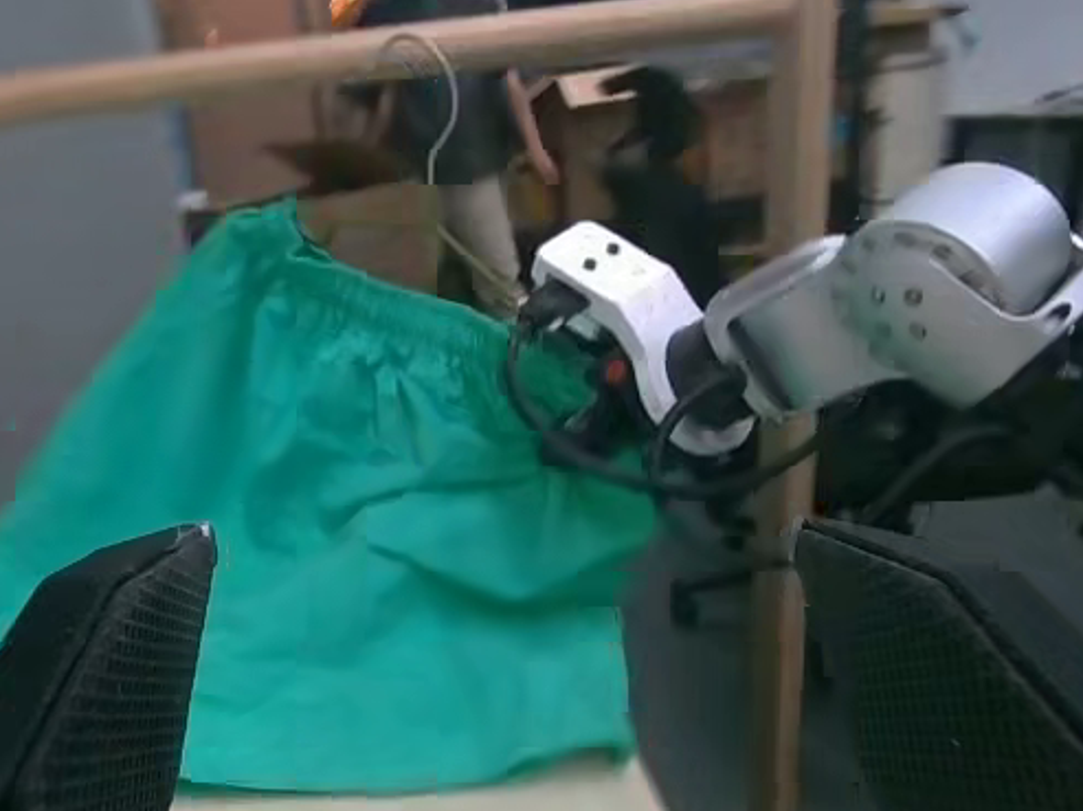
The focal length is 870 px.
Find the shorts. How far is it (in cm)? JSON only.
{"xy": [330, 535], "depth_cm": 46.7}
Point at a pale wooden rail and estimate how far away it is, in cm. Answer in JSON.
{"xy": [264, 71], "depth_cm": 47.4}
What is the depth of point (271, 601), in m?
0.444
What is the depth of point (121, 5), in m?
0.811
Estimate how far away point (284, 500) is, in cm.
47.4
